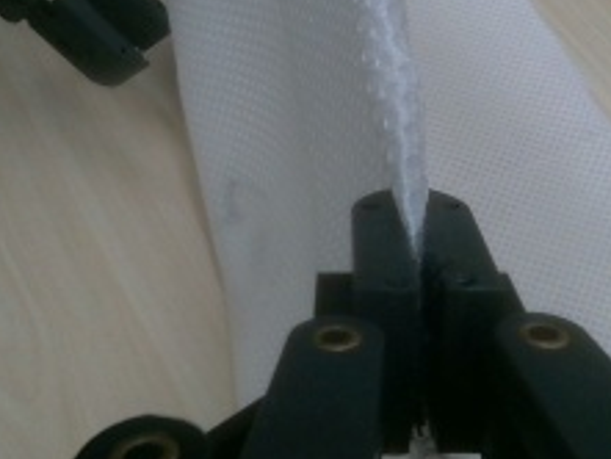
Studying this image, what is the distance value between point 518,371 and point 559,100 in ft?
0.897

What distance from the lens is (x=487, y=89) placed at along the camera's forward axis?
0.982ft

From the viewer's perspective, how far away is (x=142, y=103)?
0.943ft

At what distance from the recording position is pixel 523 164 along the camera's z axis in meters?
0.285

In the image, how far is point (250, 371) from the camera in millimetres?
231

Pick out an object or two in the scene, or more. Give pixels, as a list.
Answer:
- cloth (291,76)

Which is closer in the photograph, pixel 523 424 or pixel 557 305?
pixel 523 424

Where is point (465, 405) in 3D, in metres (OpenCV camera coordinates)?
(0.021, 0.023, 0.079)

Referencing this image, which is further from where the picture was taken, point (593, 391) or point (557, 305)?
point (557, 305)

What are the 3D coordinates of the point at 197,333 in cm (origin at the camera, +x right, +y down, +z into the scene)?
(-4.3, 4.1, 24.8)

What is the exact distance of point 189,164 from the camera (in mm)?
277

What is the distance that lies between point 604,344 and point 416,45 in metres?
0.171

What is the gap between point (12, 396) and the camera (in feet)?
0.783

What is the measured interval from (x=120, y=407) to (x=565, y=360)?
208 mm

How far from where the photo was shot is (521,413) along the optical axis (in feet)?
0.199

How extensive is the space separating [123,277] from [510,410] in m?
0.217

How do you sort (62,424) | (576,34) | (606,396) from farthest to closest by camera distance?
1. (576,34)
2. (62,424)
3. (606,396)

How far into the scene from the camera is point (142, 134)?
28.1 cm
